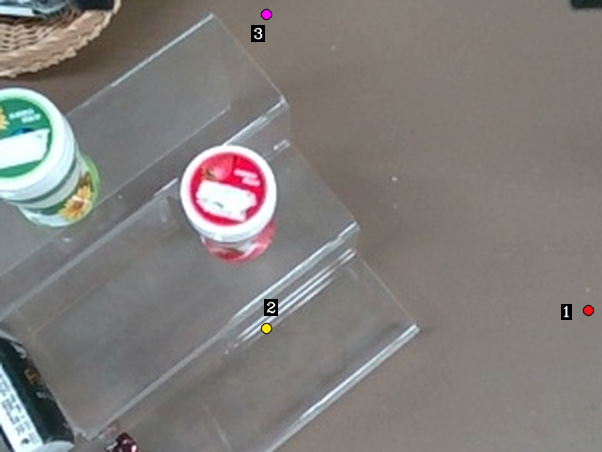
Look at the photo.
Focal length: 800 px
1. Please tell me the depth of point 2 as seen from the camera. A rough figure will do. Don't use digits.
Fifty-nine centimetres.
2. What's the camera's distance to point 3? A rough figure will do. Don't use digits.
Sixty-six centimetres.
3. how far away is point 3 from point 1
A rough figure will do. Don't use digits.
Thirty-five centimetres.
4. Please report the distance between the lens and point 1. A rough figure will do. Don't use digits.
Sixty centimetres.
